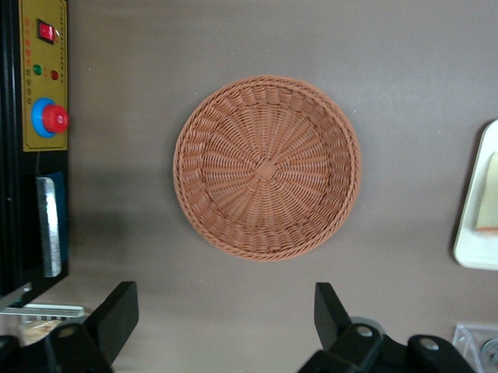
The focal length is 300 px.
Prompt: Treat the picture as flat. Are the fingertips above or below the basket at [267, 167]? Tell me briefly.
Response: In the picture, the fingertips are below the basket at [267, 167].

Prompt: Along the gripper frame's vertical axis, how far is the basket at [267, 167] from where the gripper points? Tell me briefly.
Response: You'd move 32 millimeters up.

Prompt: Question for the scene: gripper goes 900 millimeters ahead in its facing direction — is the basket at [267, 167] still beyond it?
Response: no

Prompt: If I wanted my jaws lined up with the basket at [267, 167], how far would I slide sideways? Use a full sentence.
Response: The lateral offset of the basket at [267, 167] from the gripper fingertips is 42 millimeters right.

